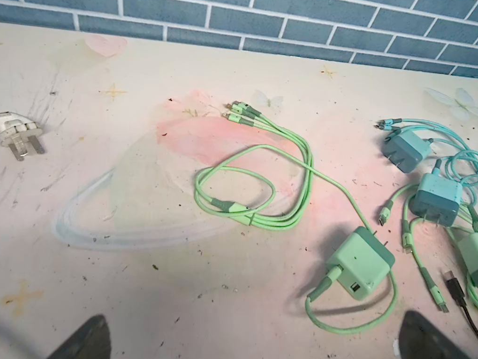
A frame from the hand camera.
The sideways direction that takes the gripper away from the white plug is right.
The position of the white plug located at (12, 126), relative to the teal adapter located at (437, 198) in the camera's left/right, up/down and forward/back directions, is 16.7 inches to the left, 2.8 inches up and 1.8 inches back.
